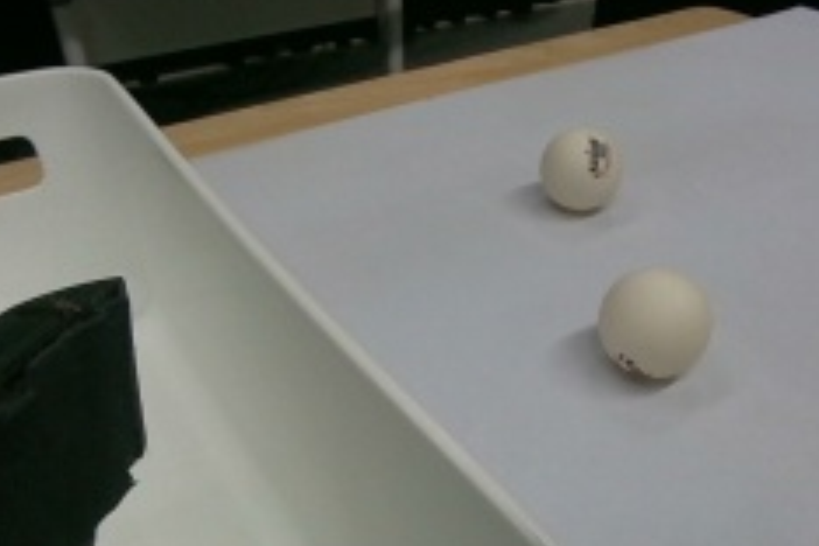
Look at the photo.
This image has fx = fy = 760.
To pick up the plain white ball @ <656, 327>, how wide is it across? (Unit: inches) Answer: roughly 1.5 inches
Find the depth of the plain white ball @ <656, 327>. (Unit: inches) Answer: It's roughly 10.3 inches from the lens.
